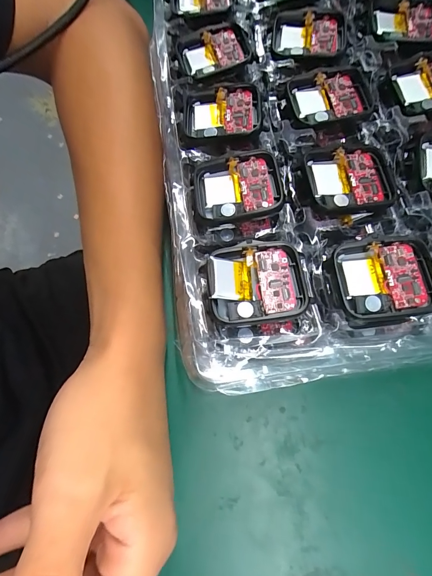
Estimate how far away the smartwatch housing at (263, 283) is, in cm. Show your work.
Edges: (207, 287), (306, 287)
Real size ≈ 4.4 cm
Size in pixels = 306 − 207 = 99 px
Focal length ≈ 320 px
Depth = focal length × real size / size in pixels = 320 × 4.4 / 99 = 14.2 cm
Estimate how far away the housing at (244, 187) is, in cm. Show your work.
Edges: (194, 187), (282, 187)
Real size ≈ 4.5 cm
Size in pixels = 282 − 194 = 88 px
Depth = focal length × real size / size in pixels = 320 × 4.5 / 88 = 16.4 cm
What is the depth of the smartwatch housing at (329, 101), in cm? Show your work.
Edges: (288, 97), (371, 97)
Real size ≈ 4.7 cm
Size in pixels = 371 − 288 = 83 px
Depth = focal length × real size / size in pixels = 320 × 4.7 / 83 = 18.1 cm
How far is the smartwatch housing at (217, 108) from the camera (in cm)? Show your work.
Edges: (183, 113), (261, 113)
Real size ≈ 4.4 cm
Size in pixels = 261 − 183 = 78 px
Depth = focal length × real size / size in pixels = 320 × 4.4 / 78 = 18.1 cm
